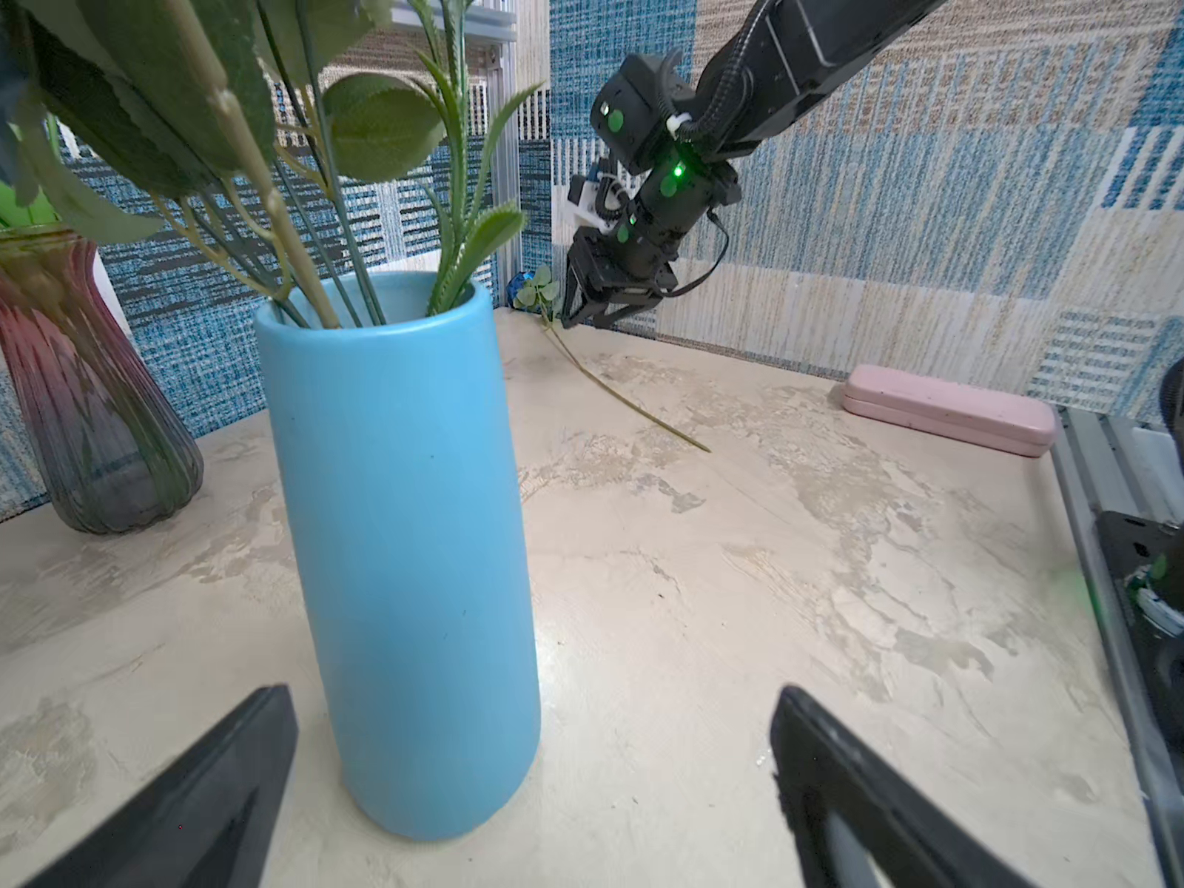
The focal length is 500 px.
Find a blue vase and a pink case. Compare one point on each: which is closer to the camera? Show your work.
Blue vase: pixel (405, 539), depth ≈ 15.4 cm
Pink case: pixel (947, 411), depth ≈ 48.0 cm
Depths: 15.4 < 48.0
Answer: blue vase
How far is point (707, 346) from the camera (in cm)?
74.6
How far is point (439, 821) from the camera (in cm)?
21.2
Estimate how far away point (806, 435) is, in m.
0.50
